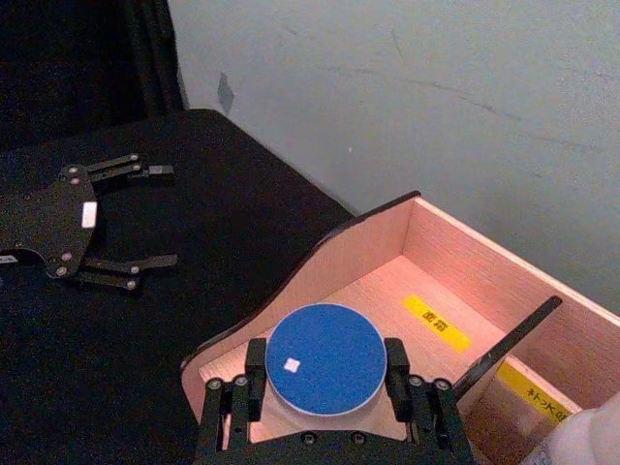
pixel (554, 230) or pixel (220, 288) nearer camera:
pixel (554, 230)
lens-to-pixel (540, 357) distance (cm):
23.0
depth reading for pixel (305, 16) (cm):
42.2
pixel (125, 330) z distance from camera (cm):
34.3
sensor-to-pixel (248, 141) distance (cm):
62.9
pixel (220, 288) / pixel (248, 141) distance (cm):
32.0
pixel (303, 77) distance from lens (cm):
46.8
3D distance between pixel (554, 230) and pixel (303, 77) (cm):
32.6
